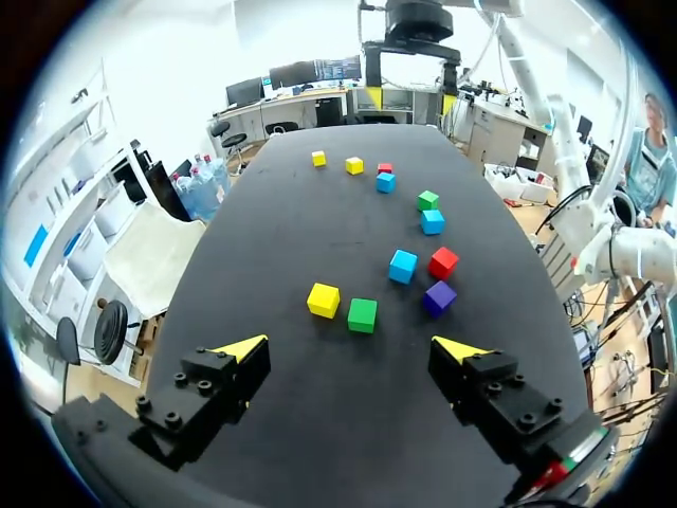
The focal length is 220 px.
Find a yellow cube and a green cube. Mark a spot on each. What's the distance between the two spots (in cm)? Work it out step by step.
Yellow cube: pixel (325, 296), depth ≈ 26.5 cm
Green cube: pixel (363, 309), depth ≈ 25.1 cm
Difference across the image ≈ 4.7 cm
Depth difference = 26.5 - 25.1 = 1.4 cm
Distance = √(difference across the image² + depth difference²) = √(4.7² + 1.4²) = 4.9 cm
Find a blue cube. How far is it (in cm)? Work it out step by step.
Pixel: (403, 264)
Edge pixels: (397, 280), (407, 252)
Apparent size = √((407 - 397)² + (280 - 252)²) = 30 px
Real size ≈ 4.0 cm
Distance from the camera = focal length × real size / apparent size = 220 × 4.0 / 30 = 29.3 cm
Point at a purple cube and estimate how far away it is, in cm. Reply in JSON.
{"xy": [440, 295], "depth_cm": 25.3}
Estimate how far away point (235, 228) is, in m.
0.411
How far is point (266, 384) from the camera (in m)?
0.221
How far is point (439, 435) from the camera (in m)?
0.169
